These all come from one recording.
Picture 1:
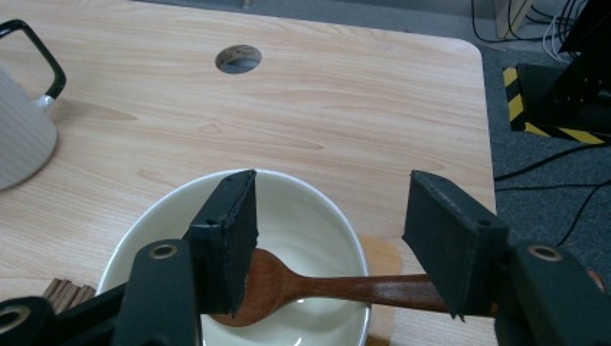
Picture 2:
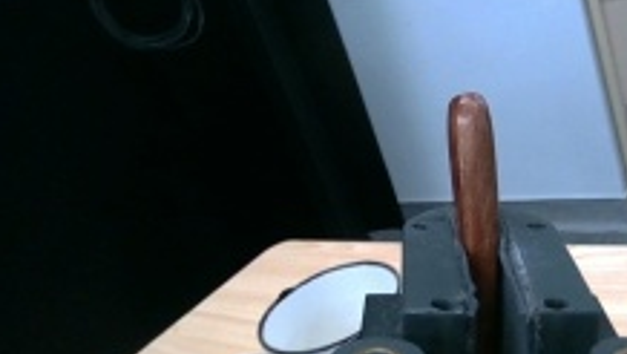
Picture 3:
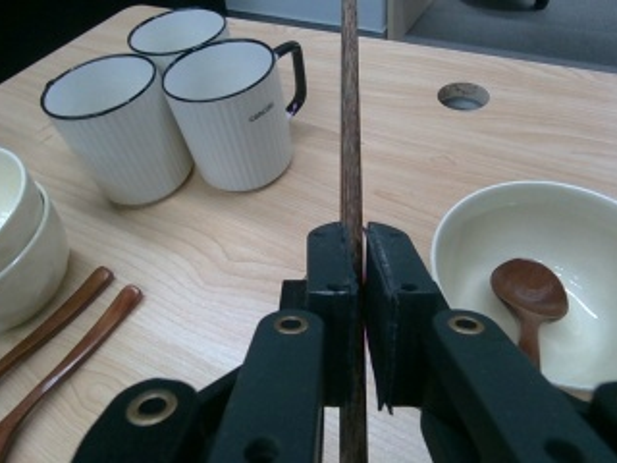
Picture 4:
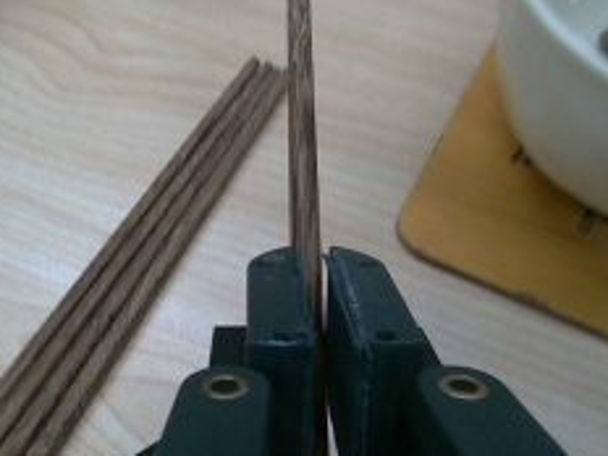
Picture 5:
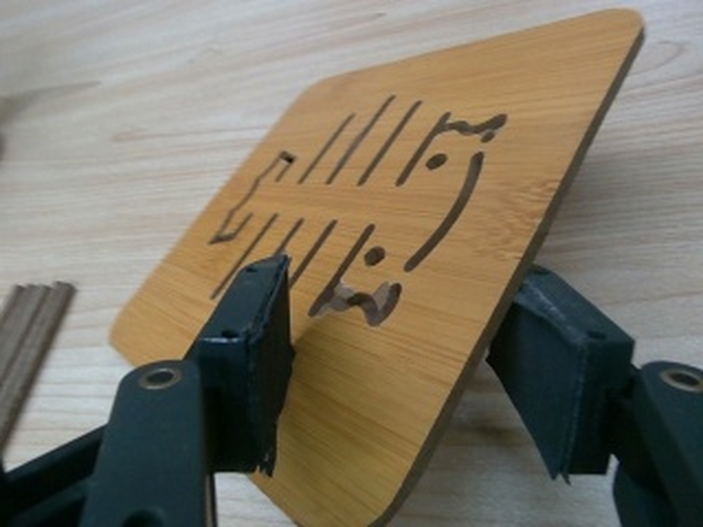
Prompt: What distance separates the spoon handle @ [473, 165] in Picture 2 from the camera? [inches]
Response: 3.7 inches

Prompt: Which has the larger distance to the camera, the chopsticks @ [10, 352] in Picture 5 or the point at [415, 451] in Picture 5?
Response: the chopsticks @ [10, 352] in Picture 5

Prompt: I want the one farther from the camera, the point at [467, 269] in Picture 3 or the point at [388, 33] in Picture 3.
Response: the point at [388, 33] in Picture 3

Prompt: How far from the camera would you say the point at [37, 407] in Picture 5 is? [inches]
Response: 6.7 inches

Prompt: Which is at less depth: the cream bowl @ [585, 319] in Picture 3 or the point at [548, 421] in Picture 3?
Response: the point at [548, 421] in Picture 3

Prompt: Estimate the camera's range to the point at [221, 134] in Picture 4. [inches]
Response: 8.1 inches

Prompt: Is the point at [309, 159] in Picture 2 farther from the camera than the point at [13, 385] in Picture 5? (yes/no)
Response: yes

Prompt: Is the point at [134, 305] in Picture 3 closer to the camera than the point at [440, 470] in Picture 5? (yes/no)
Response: no

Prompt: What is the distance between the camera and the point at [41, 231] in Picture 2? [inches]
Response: 56.7 inches

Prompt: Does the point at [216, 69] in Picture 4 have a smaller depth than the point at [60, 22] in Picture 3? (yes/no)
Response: yes

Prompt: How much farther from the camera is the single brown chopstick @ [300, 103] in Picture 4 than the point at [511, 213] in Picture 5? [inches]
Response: 1.3 inches

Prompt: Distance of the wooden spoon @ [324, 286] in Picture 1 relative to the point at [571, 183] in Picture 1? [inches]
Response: 43.5 inches

